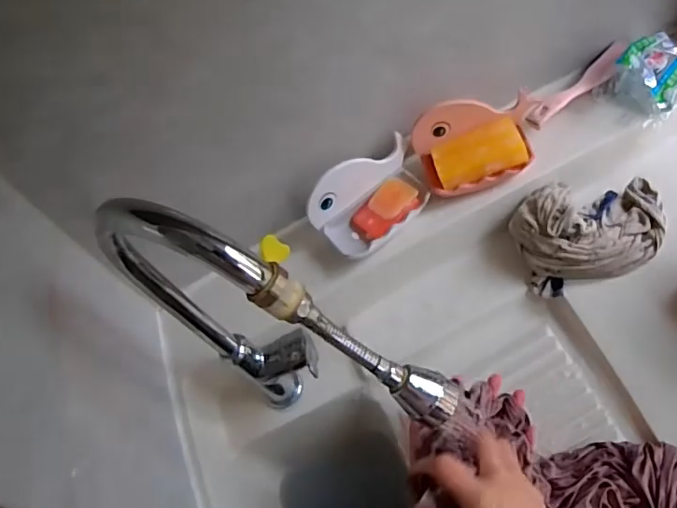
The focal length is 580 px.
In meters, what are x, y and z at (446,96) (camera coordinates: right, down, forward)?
(0.122, -0.187, 0.654)

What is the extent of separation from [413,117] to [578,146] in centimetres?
20.4

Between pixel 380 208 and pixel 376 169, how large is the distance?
0.161 feet

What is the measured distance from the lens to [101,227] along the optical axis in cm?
40.9

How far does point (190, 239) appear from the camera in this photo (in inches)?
15.03

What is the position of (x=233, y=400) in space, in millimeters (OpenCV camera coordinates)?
(-144, 189, 737)

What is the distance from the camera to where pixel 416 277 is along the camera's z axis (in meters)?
0.67

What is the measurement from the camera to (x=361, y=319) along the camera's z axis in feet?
2.26

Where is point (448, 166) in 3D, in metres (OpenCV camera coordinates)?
(0.125, -0.102, 0.649)

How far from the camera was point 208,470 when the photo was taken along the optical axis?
0.63 metres

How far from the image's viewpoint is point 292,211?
0.70 metres

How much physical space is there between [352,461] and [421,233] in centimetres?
29.7

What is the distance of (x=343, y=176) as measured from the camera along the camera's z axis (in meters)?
0.66

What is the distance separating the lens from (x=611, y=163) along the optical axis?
632 millimetres

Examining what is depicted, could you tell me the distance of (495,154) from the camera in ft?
2.06
